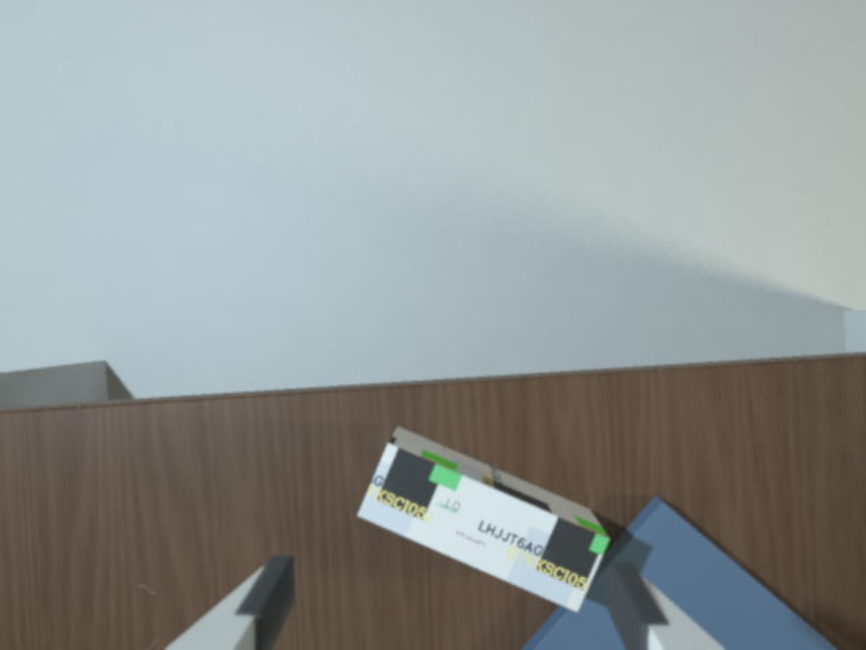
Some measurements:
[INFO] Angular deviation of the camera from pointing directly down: 2°
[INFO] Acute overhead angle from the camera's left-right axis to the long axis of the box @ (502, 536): 23°
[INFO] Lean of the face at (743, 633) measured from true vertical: 90°
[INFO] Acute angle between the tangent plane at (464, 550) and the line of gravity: 90°
